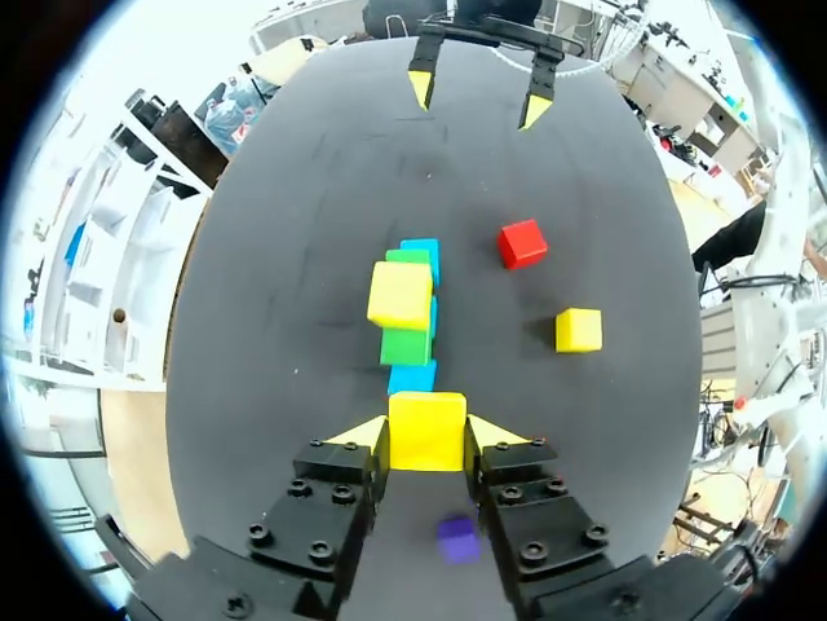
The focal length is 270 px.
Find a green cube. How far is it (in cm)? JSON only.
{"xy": [403, 346], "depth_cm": 16.6}
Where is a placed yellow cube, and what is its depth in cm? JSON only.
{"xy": [401, 285], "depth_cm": 14.3}
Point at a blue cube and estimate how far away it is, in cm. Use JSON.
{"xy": [406, 378], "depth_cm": 19.2}
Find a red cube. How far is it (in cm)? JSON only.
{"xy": [521, 242], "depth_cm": 20.8}
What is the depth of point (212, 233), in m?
0.273
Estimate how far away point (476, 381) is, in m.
0.217
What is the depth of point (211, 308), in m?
0.250
